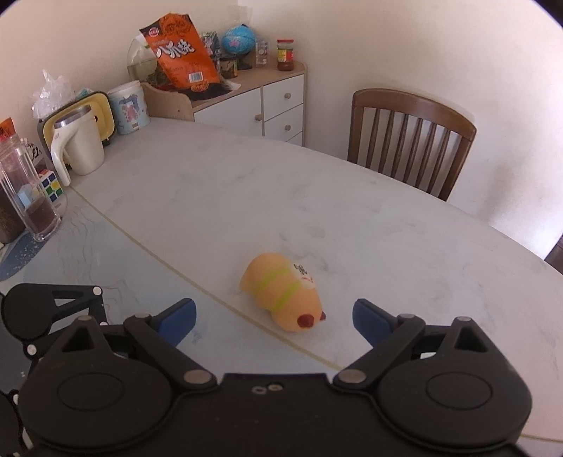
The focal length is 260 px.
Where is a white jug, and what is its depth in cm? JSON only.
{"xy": [76, 144], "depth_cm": 37.5}
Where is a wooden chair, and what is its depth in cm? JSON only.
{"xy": [415, 102], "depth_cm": 69.8}
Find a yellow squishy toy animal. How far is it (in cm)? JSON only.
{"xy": [283, 294], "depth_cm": 20.1}
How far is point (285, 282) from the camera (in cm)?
20.4
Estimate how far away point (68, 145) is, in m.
0.363
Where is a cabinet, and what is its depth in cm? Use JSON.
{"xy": [260, 102], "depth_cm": 77.0}
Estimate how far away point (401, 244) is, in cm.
28.9
